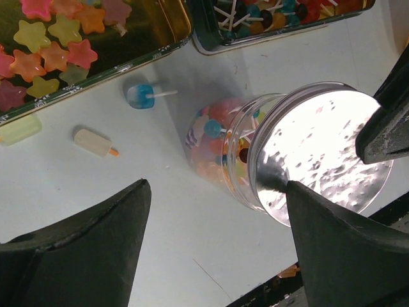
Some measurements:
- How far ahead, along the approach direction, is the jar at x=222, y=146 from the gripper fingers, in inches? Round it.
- It's 2 inches.
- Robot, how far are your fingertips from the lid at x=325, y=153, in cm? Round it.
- My estimate: 6 centimetres.
